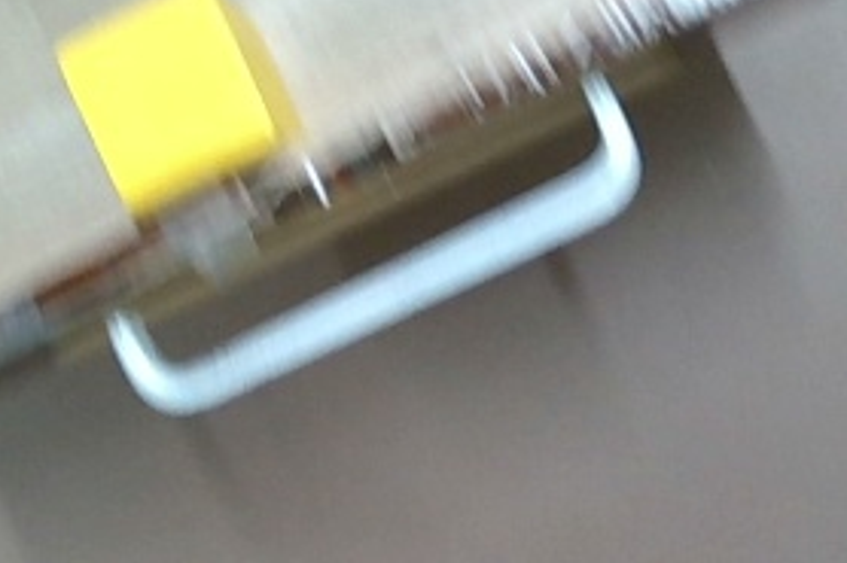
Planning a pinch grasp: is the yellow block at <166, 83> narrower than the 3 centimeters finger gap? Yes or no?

no

